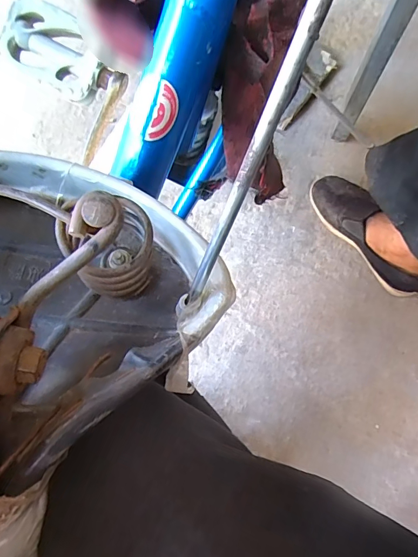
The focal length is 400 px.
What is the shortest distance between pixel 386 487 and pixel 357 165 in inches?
22.53

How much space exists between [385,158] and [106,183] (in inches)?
16.37

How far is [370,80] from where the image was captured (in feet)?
2.105

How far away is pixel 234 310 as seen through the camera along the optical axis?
70.0 centimetres

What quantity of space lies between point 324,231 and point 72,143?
534mm

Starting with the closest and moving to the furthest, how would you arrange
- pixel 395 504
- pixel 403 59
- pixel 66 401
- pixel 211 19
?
pixel 66 401 < pixel 211 19 < pixel 395 504 < pixel 403 59

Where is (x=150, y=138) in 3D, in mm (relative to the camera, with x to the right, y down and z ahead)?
(-35, -83, 243)

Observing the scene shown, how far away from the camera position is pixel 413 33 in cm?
86.3

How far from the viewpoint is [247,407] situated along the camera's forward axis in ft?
2.139

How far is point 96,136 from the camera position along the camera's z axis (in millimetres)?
400

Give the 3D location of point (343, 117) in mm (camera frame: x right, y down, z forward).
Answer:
(231, -277, 709)

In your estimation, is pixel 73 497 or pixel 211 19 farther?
pixel 211 19

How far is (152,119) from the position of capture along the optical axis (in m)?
0.237

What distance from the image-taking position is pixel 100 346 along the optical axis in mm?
205

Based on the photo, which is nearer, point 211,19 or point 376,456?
point 211,19

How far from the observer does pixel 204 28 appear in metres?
0.221

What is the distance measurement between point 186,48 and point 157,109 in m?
0.035

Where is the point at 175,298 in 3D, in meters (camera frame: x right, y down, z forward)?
(-0.019, 0.011, 0.223)

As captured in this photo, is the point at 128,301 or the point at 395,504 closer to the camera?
the point at 128,301

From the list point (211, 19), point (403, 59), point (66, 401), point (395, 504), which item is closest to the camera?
point (66, 401)

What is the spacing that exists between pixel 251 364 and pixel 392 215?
312 millimetres

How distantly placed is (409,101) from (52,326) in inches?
34.23

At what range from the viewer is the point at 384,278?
2.251 feet
